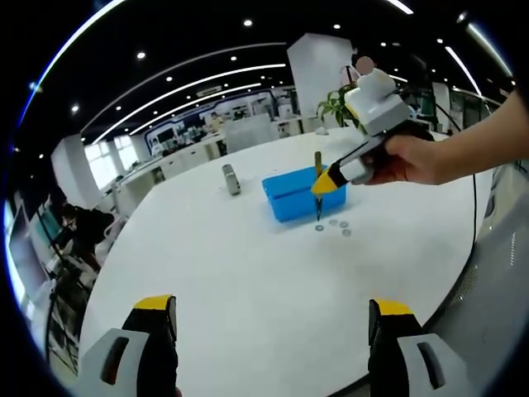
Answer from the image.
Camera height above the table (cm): 21.2
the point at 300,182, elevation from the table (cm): 2.1
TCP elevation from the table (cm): 10.1
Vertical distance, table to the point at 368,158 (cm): 14.1
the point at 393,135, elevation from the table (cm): 17.1
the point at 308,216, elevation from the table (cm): 0.0
